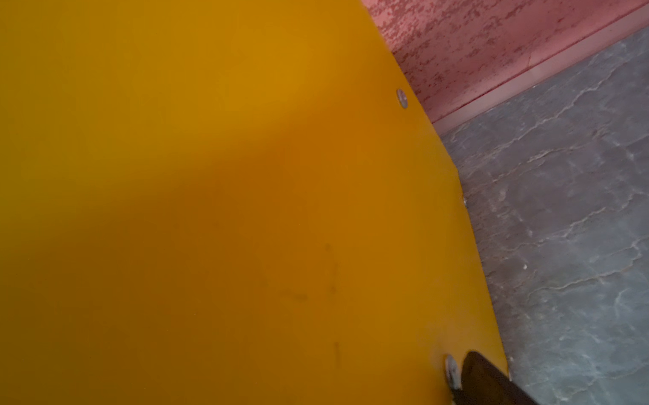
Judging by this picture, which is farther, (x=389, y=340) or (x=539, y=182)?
(x=539, y=182)

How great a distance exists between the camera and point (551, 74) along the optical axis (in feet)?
0.855

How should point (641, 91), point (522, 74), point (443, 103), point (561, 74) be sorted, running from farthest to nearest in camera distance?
1. point (443, 103)
2. point (522, 74)
3. point (561, 74)
4. point (641, 91)

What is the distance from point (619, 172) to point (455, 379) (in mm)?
205

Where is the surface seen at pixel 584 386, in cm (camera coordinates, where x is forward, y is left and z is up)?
(17.5, -15.7, -10.5)

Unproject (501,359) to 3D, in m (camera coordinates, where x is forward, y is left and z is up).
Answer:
(0.188, -0.115, -0.096)

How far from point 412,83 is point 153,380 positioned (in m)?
0.310

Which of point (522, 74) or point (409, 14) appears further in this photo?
point (522, 74)

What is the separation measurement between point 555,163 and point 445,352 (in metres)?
0.200

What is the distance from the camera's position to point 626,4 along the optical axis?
0.825 feet

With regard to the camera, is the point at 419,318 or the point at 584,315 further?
the point at 584,315

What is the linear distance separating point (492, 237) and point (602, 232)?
64mm

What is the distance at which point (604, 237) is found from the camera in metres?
0.197

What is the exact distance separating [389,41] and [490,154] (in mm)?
131

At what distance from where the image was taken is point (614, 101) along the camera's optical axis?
22.4 centimetres

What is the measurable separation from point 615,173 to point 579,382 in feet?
0.439

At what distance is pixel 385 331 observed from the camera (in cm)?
7.8

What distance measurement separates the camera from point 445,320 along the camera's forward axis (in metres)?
0.122

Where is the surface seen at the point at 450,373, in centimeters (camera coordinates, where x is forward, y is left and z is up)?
(10.2, -4.5, -5.7)

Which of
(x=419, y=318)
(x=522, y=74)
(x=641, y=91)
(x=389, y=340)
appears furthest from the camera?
(x=522, y=74)

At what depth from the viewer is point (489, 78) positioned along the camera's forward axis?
0.300m

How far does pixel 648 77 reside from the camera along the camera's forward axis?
21.7cm

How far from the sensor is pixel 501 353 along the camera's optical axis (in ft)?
0.631
